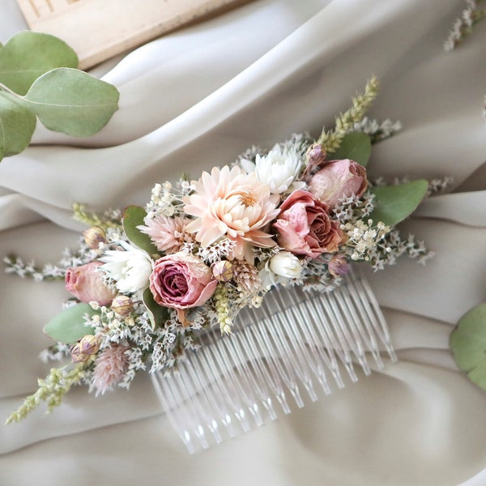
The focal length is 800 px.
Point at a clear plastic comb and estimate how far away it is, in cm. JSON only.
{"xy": [273, 362], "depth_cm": 29.2}
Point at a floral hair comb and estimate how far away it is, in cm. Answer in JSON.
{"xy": [235, 283], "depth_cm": 26.1}
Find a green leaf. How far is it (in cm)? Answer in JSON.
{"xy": [72, 101], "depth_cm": 26.2}
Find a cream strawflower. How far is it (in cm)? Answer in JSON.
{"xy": [232, 210], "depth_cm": 24.7}
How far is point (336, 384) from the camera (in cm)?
30.4
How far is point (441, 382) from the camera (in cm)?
30.1
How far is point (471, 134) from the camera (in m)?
0.296
